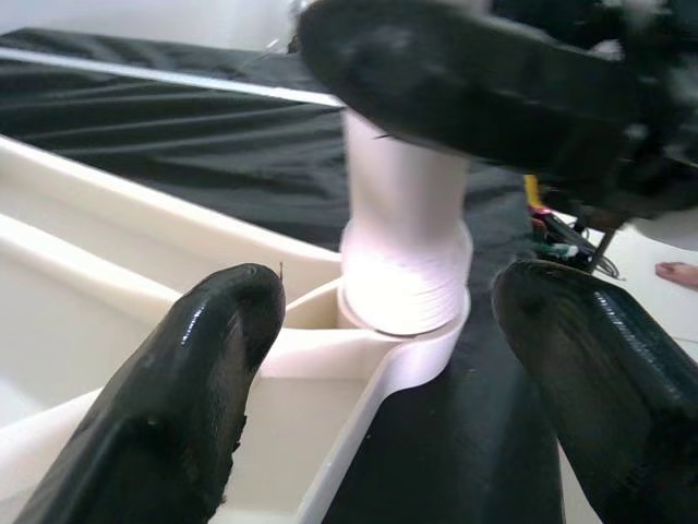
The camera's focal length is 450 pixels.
Q1. What's the depth to the point at column 388, row 296?
A: 173 mm B: 308 mm
A1. A: 173 mm

Q2. Need depth of the point at column 621, row 374 from the camera.
A: 62 mm B: 91 mm C: 29 mm D: 43 mm
A2. A: 62 mm

Q3. What's the z-distance of the corner socket at pixel column 406, row 241 from the camera?
A: 158 mm B: 48 mm C: 286 mm D: 87 mm
A3. A: 158 mm

Q4. Compare the depth of the point at column 386, row 301 and the point at column 515, row 310. Which is farther?
A: the point at column 386, row 301 B: the point at column 515, row 310
A4. A: the point at column 386, row 301

Q5. Give the 3D distance separating the point at column 365, row 259 and the corner socket at pixel column 406, row 241. Measure in mm.
A5. 19 mm

Q6. Need the farther of the point at column 365, row 259 and the point at column 424, row 191 from the camera.
A: the point at column 365, row 259 B: the point at column 424, row 191
A6. A: the point at column 365, row 259

